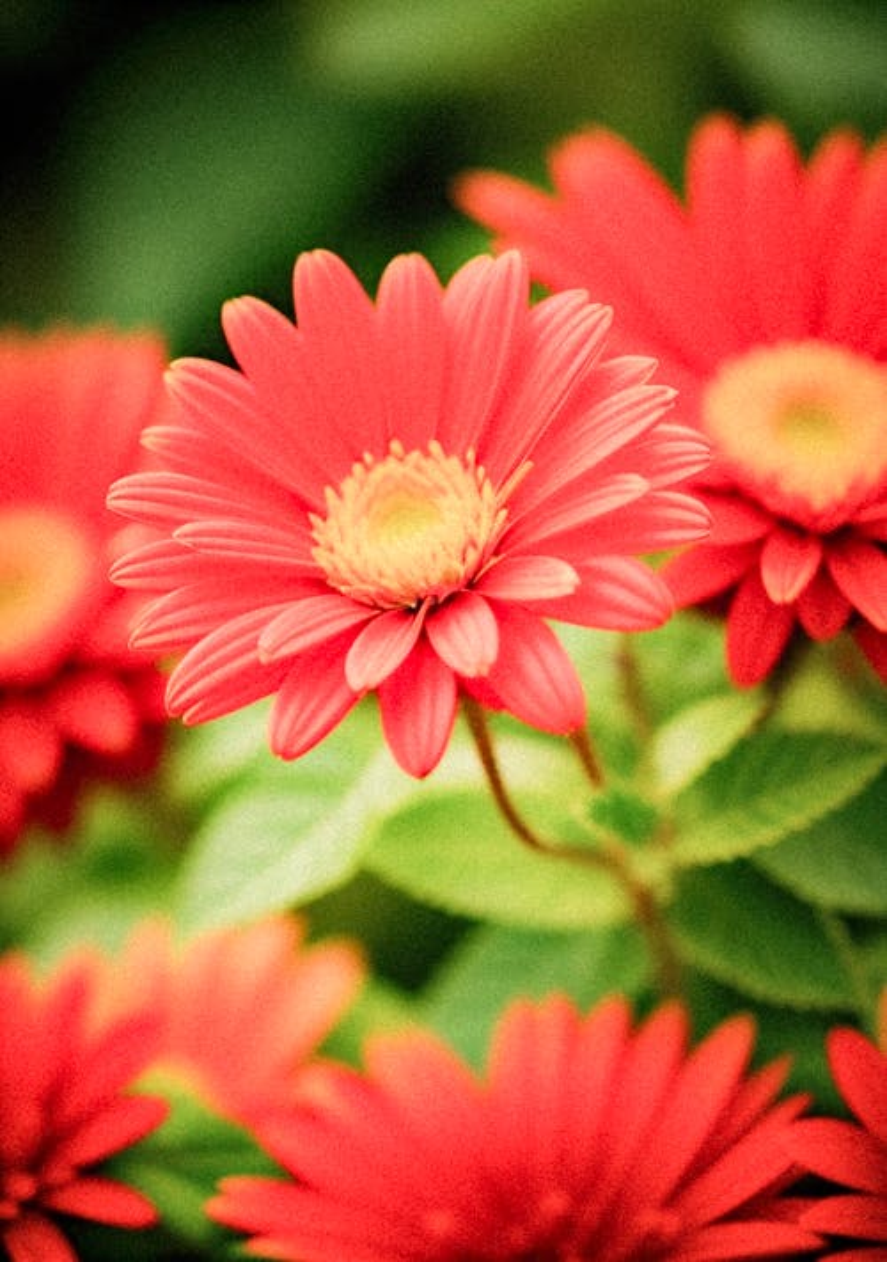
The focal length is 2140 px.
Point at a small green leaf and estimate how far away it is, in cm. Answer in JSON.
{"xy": [488, 865], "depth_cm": 31.7}
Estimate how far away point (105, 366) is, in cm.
36.9
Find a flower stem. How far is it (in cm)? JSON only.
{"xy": [580, 856], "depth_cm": 30.4}
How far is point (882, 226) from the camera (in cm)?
31.1
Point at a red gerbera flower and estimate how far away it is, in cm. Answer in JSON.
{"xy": [403, 503], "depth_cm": 29.9}
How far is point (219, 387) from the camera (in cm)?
28.1
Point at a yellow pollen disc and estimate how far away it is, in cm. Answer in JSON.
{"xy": [408, 526], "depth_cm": 29.7}
